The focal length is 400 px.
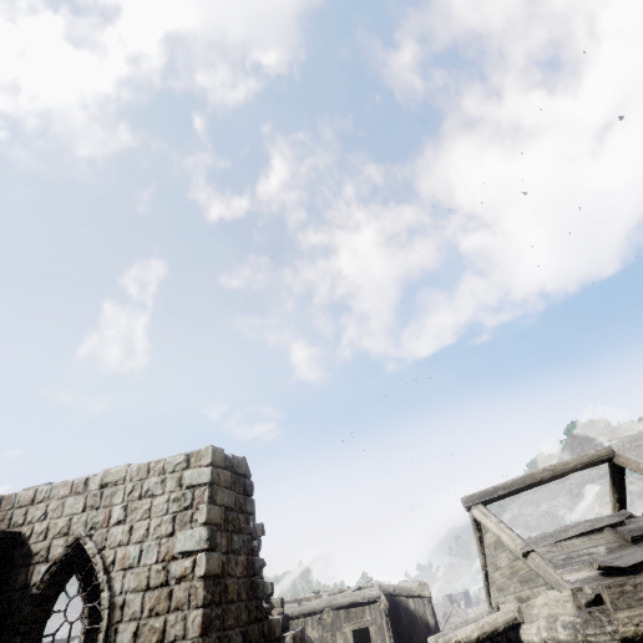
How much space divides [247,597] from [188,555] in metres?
2.01

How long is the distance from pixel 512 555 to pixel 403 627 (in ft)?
35.4

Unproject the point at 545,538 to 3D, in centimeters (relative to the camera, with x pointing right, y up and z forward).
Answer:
(536, -518, 961)

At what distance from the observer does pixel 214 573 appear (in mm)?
8256

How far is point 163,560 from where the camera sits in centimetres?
842

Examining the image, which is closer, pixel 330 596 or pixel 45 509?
pixel 45 509

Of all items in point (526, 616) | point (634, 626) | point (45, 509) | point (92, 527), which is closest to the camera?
point (634, 626)

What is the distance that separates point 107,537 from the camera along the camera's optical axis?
9017 mm

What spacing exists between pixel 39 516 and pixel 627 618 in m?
12.1

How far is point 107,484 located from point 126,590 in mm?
2264

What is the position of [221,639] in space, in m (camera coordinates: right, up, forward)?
(-1.85, -5.99, 8.06)

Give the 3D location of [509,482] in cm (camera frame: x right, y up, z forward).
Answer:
(600, -514, 1276)

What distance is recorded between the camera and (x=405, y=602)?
1881cm

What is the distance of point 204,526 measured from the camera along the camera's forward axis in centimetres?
848

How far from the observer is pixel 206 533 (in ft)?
27.4

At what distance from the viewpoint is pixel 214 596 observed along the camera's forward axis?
8186 mm

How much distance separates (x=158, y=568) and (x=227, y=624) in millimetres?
1734

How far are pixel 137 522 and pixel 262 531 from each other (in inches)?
232

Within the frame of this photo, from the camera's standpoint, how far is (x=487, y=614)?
1220cm

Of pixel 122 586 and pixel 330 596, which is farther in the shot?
pixel 330 596

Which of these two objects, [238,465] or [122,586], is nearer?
[122,586]

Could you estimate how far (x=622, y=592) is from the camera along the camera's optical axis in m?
7.39

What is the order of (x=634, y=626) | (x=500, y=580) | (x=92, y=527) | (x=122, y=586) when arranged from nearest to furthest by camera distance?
(x=634, y=626)
(x=122, y=586)
(x=92, y=527)
(x=500, y=580)
